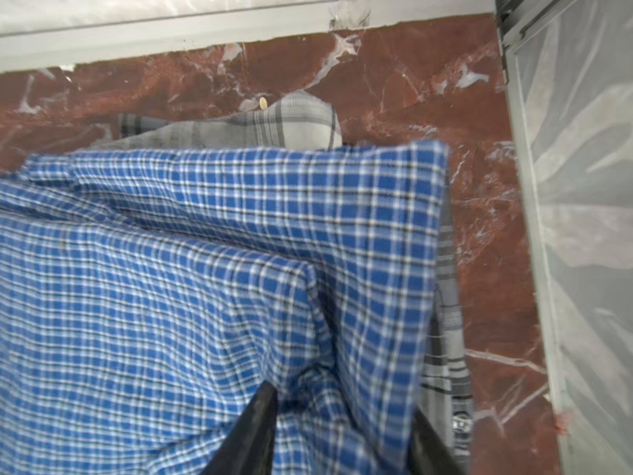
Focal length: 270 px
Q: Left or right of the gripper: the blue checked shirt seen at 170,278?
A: left
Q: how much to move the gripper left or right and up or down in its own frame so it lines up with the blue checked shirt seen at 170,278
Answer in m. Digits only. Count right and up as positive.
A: -0.063, 0.029
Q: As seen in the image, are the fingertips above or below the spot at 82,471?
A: above
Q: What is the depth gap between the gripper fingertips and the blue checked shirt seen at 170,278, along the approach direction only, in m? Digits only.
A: 0.024
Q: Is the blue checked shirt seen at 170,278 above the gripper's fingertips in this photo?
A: yes
